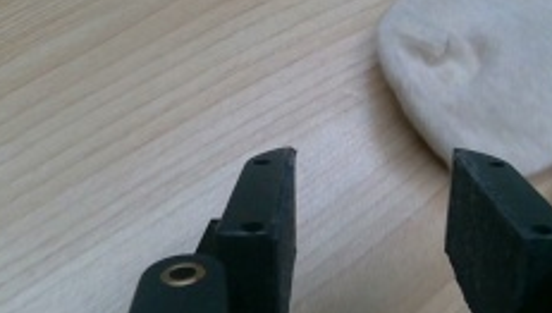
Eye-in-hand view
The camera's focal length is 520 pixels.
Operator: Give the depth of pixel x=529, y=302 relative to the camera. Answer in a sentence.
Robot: Pixel x=529, y=302 sits 7.1 centimeters from the camera.
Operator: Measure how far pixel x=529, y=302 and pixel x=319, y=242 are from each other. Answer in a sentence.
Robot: The estimated distance from pixel x=319, y=242 to pixel x=529, y=302 is 7.5 centimeters.
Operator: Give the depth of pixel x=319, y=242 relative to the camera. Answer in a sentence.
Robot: From the lens, pixel x=319, y=242 is about 14.1 centimeters away.
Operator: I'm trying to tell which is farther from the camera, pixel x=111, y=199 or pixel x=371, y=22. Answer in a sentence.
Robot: Comparing pixel x=371, y=22 and pixel x=111, y=199, the more distant object is pixel x=371, y=22.
